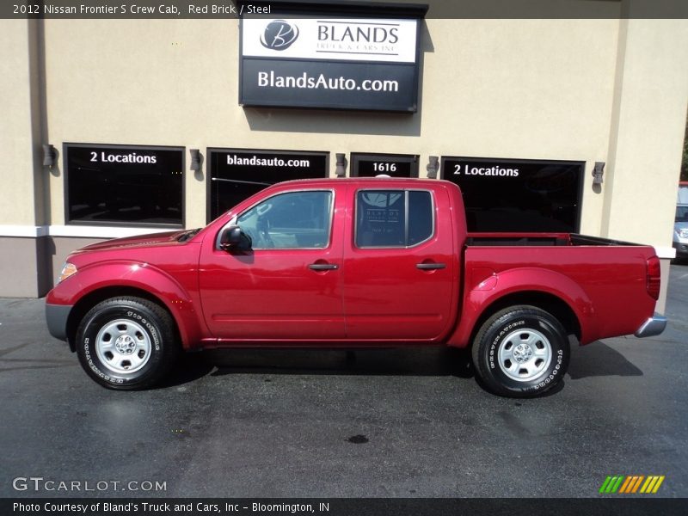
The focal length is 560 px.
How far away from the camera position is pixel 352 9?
8.33 metres

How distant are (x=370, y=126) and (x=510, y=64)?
7.70 ft

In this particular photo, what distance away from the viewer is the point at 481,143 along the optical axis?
8.77 m

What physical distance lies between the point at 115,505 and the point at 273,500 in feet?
3.00

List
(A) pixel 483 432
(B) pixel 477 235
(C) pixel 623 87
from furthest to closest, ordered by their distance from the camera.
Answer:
(C) pixel 623 87 > (B) pixel 477 235 > (A) pixel 483 432

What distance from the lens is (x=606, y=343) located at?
23.1 ft

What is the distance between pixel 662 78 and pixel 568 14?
171cm

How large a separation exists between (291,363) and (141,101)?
5194 mm

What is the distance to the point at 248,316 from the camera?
491 cm

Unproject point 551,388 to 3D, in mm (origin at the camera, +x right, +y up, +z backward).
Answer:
(1850, -1161, -4984)

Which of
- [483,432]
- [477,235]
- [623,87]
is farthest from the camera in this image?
[623,87]

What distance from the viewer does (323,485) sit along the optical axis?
3.50 metres

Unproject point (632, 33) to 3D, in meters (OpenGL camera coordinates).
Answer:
(4.28, 3.34, -8.30)

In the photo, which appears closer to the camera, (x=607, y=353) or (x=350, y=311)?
(x=350, y=311)

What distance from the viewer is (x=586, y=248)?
16.0 ft

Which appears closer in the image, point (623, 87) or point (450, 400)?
point (450, 400)

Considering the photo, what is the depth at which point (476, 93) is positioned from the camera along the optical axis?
867cm

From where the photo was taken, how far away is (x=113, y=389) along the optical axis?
16.4ft

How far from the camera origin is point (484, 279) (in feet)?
16.1

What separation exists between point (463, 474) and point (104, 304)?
330 centimetres

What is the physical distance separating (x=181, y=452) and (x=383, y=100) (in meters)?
6.19

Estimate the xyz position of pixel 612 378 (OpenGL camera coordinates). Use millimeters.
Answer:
(2717, -1221, -5656)

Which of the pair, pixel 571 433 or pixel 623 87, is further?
pixel 623 87
